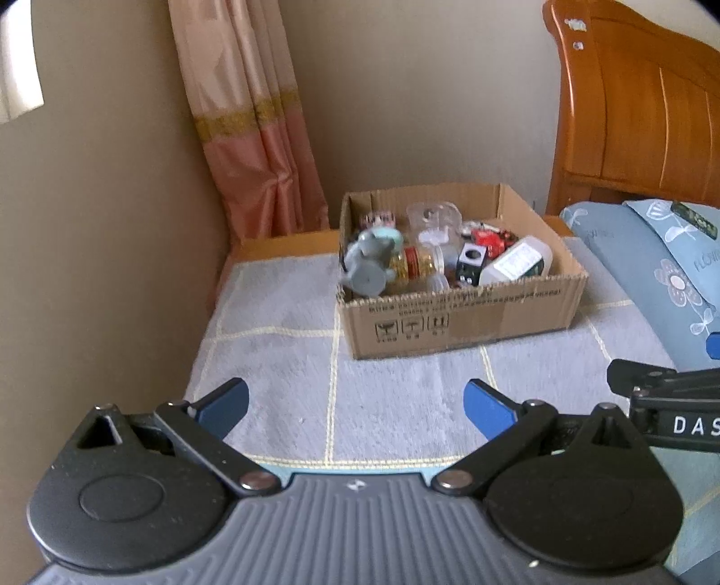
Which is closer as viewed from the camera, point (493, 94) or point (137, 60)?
point (137, 60)

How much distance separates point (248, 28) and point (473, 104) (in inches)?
23.62

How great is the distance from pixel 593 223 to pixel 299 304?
0.71 m

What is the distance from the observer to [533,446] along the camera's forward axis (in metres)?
0.07

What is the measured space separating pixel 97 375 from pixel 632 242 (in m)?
1.07

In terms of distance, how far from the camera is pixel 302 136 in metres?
0.70

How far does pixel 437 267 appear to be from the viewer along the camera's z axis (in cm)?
35.5

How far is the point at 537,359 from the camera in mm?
297

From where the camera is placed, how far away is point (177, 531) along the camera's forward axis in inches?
1.59

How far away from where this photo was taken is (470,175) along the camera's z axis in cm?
88.3

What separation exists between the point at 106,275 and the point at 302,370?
1.157ft

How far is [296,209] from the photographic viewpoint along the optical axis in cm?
75.7

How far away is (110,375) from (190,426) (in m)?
0.47

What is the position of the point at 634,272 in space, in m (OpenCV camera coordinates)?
(0.572, -0.060, 0.511)

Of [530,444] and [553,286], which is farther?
[553,286]

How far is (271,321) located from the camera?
1.232 ft

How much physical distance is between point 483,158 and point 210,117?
0.71 metres

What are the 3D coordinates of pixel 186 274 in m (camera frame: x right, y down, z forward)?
(-0.346, -0.055, 0.619)

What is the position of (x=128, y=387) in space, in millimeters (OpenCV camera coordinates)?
(-366, 139, 435)

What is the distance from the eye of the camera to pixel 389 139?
849 mm

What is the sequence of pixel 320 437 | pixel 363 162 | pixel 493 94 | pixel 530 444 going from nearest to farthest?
pixel 530 444
pixel 320 437
pixel 493 94
pixel 363 162

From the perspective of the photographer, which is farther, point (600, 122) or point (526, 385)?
point (600, 122)

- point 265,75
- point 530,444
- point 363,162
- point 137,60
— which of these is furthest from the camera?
point 363,162
